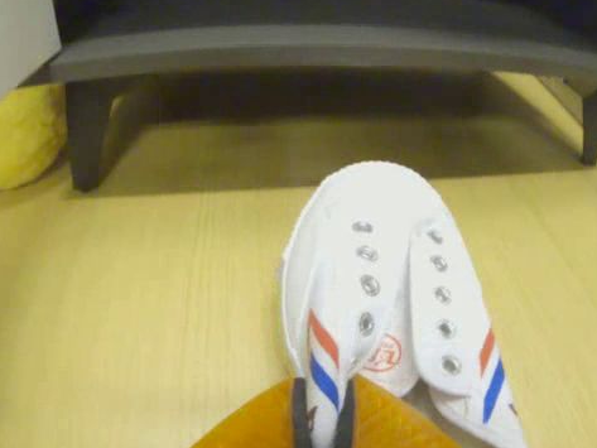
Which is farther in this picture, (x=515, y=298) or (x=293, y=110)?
(x=293, y=110)

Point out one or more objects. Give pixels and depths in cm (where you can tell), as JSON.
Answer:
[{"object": "white canvas shoe", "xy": [384, 290]}, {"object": "shoe cabinet", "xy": [321, 38], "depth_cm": 22.4}]

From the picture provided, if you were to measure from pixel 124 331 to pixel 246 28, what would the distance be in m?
0.23

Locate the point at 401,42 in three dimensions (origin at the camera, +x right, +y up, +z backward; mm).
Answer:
(65, 129, -224)

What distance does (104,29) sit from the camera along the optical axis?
249 mm

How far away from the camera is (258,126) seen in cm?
37.4

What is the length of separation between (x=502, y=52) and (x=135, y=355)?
322 mm

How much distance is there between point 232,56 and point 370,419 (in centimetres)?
21.5

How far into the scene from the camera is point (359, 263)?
17.0 centimetres

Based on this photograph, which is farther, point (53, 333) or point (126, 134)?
point (126, 134)

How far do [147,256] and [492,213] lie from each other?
260mm

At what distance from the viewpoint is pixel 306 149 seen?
1.147 feet

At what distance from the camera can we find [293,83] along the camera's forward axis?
0.44m

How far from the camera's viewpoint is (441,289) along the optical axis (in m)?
0.17

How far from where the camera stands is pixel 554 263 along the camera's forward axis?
0.835ft

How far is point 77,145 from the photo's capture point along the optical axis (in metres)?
0.28

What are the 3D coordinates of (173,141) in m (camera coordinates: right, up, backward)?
(-0.118, 0.085, -0.358)

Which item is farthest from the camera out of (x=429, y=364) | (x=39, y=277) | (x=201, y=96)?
(x=201, y=96)
